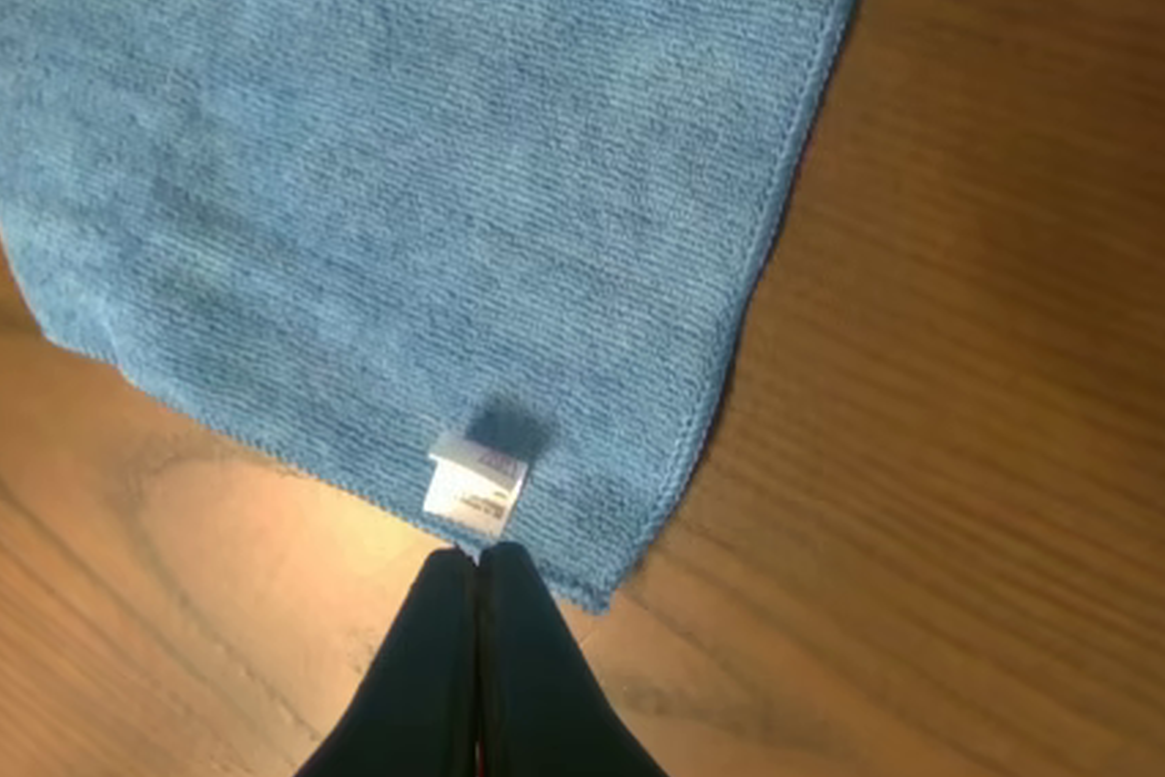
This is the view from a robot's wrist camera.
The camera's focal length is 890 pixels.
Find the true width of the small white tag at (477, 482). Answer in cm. Close to 2.0 centimetres.
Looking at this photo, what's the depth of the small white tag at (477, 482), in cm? It's 20.9 centimetres away.
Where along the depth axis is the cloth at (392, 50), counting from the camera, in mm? Estimated at 218 millimetres.
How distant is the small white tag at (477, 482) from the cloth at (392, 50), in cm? It's about 10.6 centimetres.
